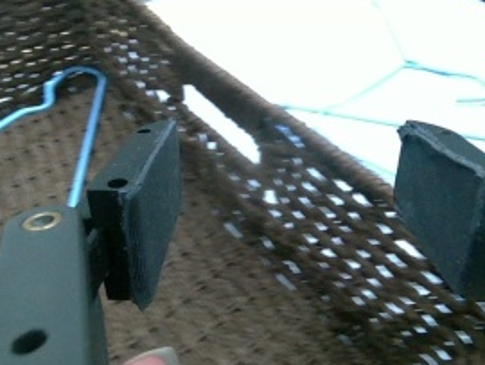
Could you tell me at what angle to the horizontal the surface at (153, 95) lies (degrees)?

77°

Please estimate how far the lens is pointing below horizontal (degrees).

50°

